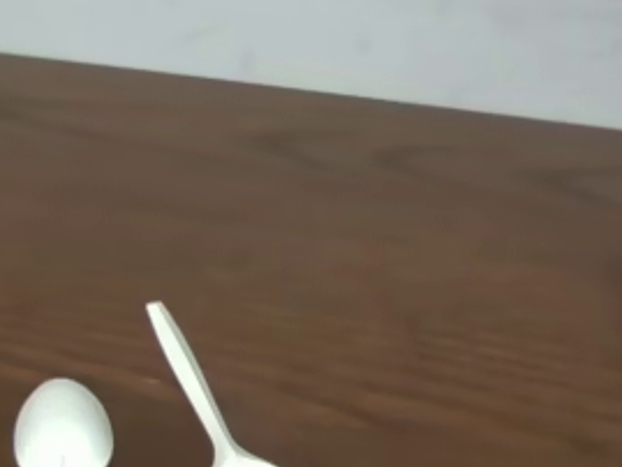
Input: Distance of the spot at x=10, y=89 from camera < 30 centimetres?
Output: no
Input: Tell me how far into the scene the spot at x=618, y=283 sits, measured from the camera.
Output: 43.8 centimetres
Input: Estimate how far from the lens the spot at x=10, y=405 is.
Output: 30.8 centimetres
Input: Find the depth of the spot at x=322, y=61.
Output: 59.9 centimetres
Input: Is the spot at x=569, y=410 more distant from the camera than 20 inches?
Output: no
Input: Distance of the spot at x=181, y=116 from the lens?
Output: 54.4 centimetres
